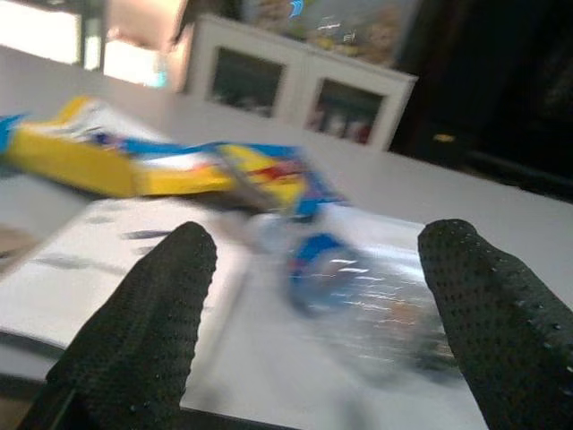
Q1. what depth is the point at column 488, row 260 at
In cm, please.
A1. Approximately 7.7 cm

Q2. From this vantage point, how far off is the point at column 273, row 200? In cm, please.
A2. Approximately 31.5 cm

Q3. How much distance lies between the point at column 72, row 108 and the point at column 273, row 200, point to point? In cm, please.
A3. Approximately 24.3 cm

